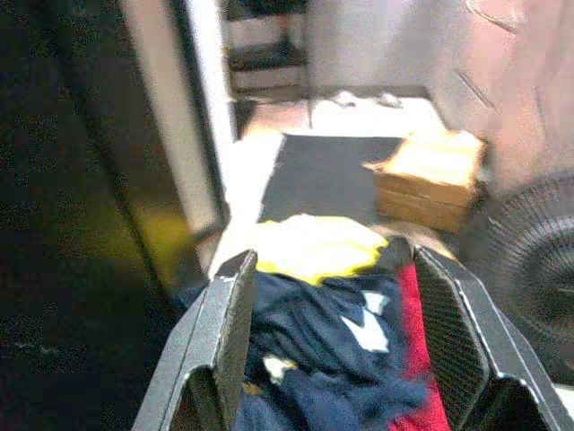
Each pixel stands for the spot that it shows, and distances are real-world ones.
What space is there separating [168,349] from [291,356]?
14.26 inches

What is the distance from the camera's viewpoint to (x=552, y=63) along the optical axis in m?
0.996

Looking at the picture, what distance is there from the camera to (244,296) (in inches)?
3.62

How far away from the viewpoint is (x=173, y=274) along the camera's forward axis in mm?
435

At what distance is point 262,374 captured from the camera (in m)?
0.429

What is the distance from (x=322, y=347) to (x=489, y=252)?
1.028 ft

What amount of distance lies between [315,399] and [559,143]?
37.97 inches

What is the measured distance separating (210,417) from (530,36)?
139.3 cm

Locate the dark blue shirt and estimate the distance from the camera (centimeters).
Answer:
[333, 332], 39.6 centimeters

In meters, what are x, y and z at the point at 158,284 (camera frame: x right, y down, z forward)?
(-0.143, 0.075, 0.394)

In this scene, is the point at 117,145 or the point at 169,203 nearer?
the point at 117,145

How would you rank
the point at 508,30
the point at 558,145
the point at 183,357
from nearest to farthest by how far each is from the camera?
1. the point at 183,357
2. the point at 558,145
3. the point at 508,30

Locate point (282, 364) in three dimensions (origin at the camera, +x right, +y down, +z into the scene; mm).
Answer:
(-9, 174, 426)

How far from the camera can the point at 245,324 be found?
0.308 feet

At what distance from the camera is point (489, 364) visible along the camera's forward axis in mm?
68

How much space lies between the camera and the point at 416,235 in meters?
1.302

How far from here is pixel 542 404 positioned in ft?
0.203

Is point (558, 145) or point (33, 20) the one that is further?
point (558, 145)
